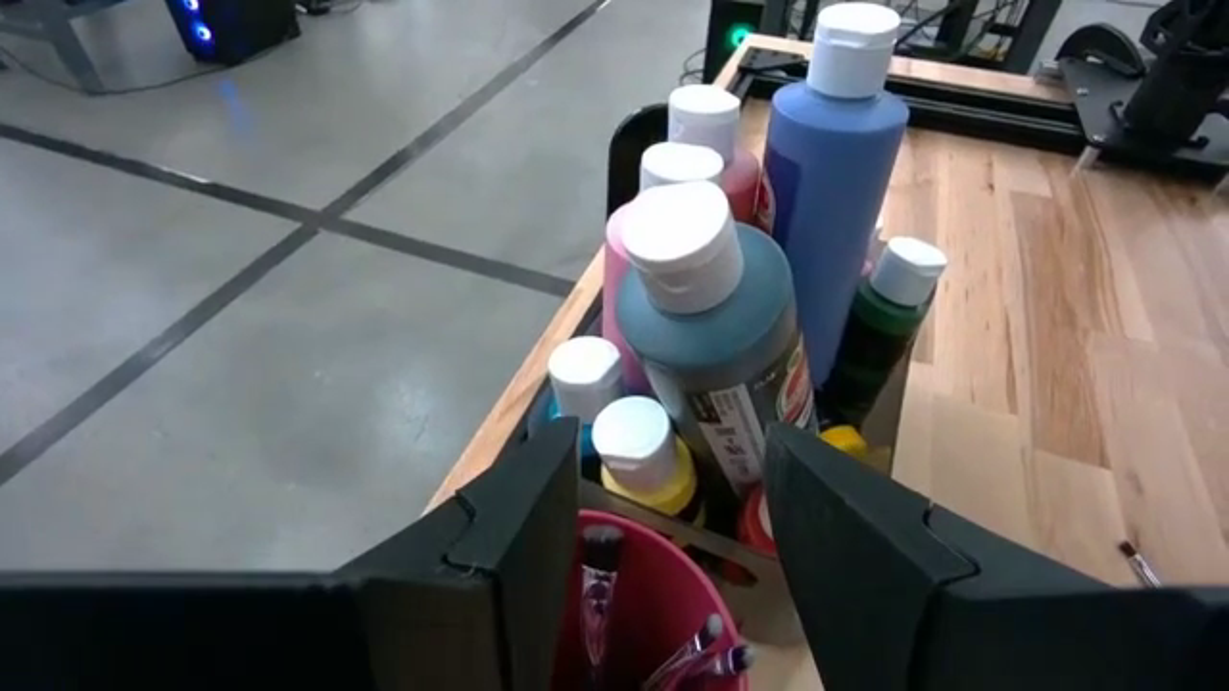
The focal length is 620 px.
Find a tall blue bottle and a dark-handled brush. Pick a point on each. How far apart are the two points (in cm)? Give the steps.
Tall blue bottle: pixel (838, 121), depth ≈ 21.7 cm
Dark-handled brush: pixel (698, 643), depth ≈ 14.2 cm
Offset in the image plane ≈ 15.9 cm
Depth offset = 21.7 - 14.2 = 7.5 cm
Distance = √(offset in the image plane² + depth offset²) = √(15.9² + 7.5²) = 17.6 cm
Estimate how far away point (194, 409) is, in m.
1.418
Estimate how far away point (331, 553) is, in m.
1.182
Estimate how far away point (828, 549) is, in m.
0.080
